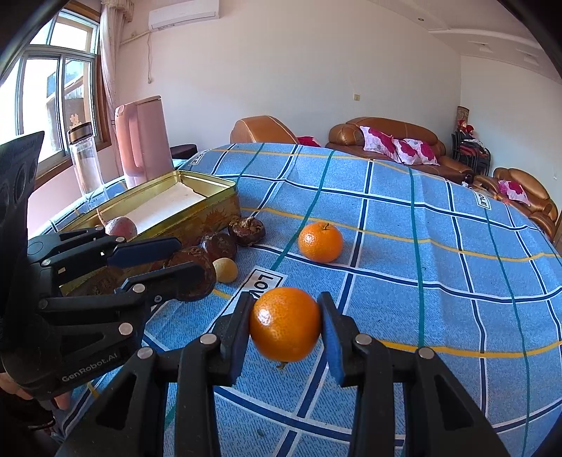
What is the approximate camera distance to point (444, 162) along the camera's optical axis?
91.15 inches

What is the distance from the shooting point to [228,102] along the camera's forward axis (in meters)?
2.000

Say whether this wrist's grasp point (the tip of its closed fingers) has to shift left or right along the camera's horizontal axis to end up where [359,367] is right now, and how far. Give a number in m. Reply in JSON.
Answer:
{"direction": "right", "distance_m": 0.026}

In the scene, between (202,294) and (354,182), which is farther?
(354,182)

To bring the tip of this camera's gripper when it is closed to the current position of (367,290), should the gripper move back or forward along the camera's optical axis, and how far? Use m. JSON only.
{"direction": "forward", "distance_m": 0.064}

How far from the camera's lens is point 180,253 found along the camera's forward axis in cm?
14.1

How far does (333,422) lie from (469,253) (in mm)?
274

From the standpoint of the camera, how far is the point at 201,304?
18.3 centimetres

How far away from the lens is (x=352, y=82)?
2111 mm

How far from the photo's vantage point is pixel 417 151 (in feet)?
7.032

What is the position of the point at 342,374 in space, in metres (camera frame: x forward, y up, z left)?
(0.063, -0.046, -0.021)

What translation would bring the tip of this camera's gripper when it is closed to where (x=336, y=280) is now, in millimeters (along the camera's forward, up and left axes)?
(77, -1, -51)

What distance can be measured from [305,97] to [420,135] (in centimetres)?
174.7

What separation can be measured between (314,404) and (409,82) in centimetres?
373.5

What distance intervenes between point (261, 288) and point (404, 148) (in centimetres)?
260.6

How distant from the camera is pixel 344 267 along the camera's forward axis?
0.725 feet

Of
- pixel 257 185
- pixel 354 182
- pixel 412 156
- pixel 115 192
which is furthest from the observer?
pixel 412 156

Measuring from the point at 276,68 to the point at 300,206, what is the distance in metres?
2.476

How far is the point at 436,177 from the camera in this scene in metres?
0.309

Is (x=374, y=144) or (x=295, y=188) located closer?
(x=295, y=188)

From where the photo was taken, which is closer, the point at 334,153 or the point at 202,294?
the point at 202,294

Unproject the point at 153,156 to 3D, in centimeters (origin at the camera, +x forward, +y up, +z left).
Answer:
(40.5, 19.7, 30.1)

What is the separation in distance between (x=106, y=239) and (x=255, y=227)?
165 millimetres

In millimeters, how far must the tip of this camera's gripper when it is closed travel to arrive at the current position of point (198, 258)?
66

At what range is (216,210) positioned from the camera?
0.880 ft

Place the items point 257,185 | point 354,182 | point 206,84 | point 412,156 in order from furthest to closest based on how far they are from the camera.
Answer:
point 412,156 > point 206,84 > point 257,185 > point 354,182

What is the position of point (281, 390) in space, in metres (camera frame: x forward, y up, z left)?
(0.122, -0.101, 0.001)
